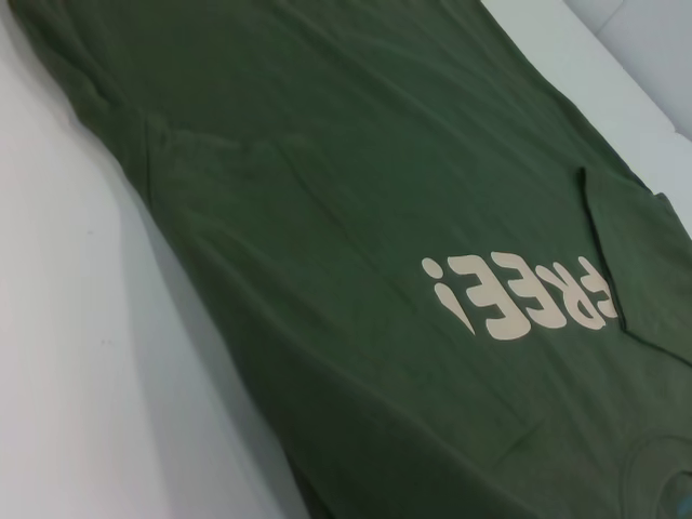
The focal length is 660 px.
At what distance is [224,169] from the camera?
0.978ft

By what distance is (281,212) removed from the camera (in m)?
0.302

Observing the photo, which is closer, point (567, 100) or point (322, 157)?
point (322, 157)

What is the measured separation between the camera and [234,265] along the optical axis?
0.260 metres

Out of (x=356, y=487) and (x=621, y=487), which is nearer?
(x=356, y=487)

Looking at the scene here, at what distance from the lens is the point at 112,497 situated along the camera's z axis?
0.610ft

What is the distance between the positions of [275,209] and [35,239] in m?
0.106

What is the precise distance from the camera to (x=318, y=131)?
0.366 metres

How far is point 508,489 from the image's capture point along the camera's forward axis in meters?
0.265

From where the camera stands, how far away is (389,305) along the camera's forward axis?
0.300m

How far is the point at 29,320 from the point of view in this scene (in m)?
0.206

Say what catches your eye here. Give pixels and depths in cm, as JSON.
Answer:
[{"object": "lettering", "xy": [537, 313], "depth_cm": 36.6}]

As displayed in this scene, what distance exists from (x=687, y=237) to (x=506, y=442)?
1.114 feet

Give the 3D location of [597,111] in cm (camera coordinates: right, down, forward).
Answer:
(27.2, -16.0, 69.9)

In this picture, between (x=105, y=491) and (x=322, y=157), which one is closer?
(x=105, y=491)

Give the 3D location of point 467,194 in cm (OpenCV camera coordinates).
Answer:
(8.1, -4.4, 41.4)

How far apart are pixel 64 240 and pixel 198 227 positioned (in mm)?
50

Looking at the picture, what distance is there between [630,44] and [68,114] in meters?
0.853
